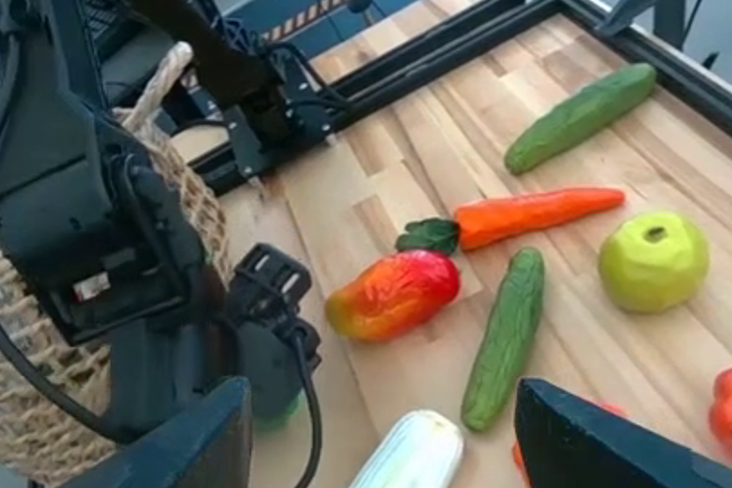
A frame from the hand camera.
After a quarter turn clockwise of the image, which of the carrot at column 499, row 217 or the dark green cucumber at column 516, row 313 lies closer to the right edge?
the carrot
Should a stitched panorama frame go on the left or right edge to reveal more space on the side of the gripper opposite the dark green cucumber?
left
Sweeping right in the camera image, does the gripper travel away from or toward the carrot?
toward
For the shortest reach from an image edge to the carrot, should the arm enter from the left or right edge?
right
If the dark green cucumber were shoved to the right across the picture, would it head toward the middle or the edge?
the edge
